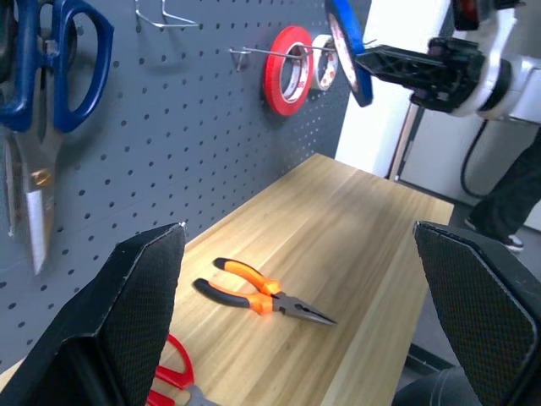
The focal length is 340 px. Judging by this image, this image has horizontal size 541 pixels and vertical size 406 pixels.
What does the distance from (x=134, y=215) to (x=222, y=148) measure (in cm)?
14.0

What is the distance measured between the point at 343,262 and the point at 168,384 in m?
0.258

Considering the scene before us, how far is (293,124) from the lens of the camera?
569 millimetres

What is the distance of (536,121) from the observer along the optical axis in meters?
0.285

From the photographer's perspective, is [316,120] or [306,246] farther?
[316,120]

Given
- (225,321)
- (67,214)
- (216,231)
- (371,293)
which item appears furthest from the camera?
(216,231)

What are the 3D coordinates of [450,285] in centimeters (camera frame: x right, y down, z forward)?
(4.6, 2.0, 8.3)

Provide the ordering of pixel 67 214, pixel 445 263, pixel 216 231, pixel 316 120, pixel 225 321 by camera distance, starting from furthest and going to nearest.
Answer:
pixel 316 120
pixel 216 231
pixel 225 321
pixel 67 214
pixel 445 263

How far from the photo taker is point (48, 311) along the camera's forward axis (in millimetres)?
297

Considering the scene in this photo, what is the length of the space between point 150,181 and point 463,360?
0.315m

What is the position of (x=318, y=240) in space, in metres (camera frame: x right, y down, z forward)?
(0.071, 0.050, 0.477)

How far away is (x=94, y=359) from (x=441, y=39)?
13.53 inches

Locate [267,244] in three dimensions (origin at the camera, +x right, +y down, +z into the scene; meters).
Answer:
(-0.002, 0.053, 0.457)

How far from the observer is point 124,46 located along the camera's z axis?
9.98 inches

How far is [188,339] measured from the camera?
0.331 meters

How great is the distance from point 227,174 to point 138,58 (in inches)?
8.24

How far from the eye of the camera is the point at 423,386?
0.432 meters

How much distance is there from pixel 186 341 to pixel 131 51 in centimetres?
26.7

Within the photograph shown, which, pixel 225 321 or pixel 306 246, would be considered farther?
pixel 306 246

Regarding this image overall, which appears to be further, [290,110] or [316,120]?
[316,120]

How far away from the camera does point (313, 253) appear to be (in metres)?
0.455

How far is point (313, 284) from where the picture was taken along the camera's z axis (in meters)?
0.410

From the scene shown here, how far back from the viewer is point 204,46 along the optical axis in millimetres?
325
